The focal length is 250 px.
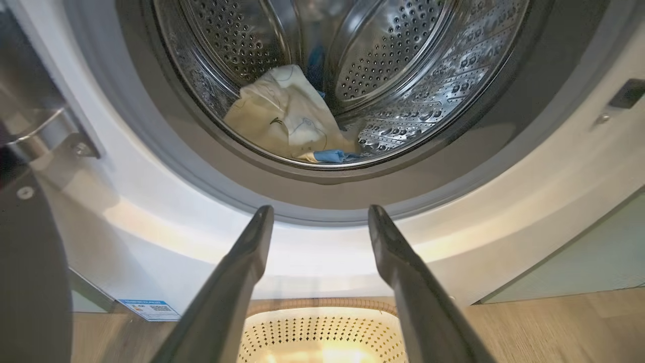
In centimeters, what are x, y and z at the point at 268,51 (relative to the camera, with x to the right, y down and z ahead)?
(-10.2, -24.1, 47.6)

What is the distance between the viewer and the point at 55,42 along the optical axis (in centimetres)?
12.5

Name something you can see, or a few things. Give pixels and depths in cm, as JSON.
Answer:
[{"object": "perforated steel drum", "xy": [429, 65], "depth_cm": 49.3}]

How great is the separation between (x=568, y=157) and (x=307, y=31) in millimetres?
436

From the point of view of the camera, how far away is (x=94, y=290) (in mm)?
352

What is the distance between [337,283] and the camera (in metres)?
0.348

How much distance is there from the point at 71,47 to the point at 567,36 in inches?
11.75

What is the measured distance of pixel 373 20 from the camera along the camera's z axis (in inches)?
18.02

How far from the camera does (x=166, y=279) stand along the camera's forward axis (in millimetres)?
323

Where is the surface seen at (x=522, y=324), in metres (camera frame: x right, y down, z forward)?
(0.431, 0.319, 0.506)

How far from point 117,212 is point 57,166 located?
0.215 ft

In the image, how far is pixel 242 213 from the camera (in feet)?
0.799

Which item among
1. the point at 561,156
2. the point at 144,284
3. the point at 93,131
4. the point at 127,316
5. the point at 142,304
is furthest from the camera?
the point at 127,316

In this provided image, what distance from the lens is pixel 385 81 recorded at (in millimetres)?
543

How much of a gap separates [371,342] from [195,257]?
0.346 m

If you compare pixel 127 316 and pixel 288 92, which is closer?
pixel 288 92

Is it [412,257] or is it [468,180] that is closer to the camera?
[412,257]

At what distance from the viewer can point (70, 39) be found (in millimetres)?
125
